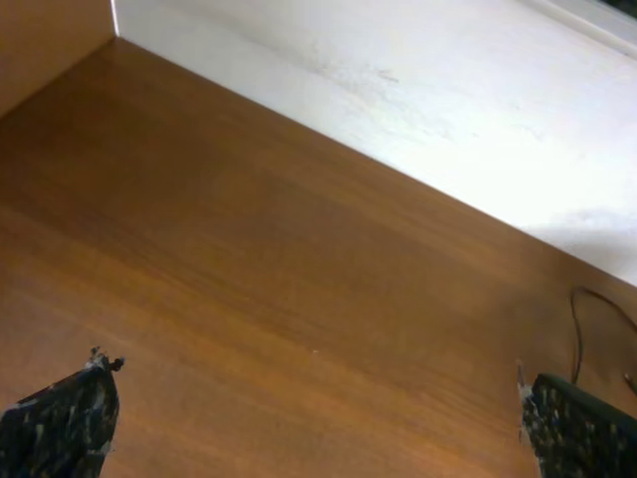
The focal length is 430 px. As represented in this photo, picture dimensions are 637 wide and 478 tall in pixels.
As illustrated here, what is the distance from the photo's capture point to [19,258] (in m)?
0.56

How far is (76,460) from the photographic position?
0.08 metres

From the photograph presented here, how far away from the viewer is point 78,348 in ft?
1.72

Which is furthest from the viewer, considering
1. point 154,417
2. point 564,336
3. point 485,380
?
point 564,336

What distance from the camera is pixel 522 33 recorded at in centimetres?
60.5

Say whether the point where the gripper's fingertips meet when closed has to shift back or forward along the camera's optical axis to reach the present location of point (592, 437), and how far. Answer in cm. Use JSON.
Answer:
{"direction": "back", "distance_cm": 2.1}

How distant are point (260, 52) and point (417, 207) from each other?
0.40m

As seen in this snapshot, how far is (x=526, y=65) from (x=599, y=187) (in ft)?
0.89

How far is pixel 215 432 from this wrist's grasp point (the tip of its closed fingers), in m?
0.48

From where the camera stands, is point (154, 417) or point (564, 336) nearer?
point (154, 417)

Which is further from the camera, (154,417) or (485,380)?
(485,380)

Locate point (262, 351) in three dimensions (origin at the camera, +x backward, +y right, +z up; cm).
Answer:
(-58.6, -7.6, -15.2)

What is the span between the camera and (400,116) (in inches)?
30.34

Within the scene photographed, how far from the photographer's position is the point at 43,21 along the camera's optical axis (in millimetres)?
677

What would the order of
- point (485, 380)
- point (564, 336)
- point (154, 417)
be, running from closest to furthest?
point (154, 417) < point (485, 380) < point (564, 336)

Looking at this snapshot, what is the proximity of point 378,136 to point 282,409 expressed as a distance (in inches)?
20.36

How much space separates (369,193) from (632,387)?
573 mm

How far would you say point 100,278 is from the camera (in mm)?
580

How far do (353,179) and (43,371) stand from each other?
55.9 centimetres

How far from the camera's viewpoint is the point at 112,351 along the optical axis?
1.754ft

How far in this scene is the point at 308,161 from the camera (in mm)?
805

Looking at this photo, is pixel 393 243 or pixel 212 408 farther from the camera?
pixel 393 243

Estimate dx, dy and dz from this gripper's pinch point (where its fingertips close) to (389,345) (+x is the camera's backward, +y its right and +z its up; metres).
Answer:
(-0.548, 0.105, -0.126)

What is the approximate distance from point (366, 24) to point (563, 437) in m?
0.70

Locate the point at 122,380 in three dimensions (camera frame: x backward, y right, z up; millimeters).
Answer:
(-520, -234, -169)

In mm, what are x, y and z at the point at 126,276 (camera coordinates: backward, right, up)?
(-591, -260, -51)

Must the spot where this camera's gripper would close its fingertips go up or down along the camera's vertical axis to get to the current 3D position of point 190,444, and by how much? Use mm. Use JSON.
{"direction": "down", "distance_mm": 205}
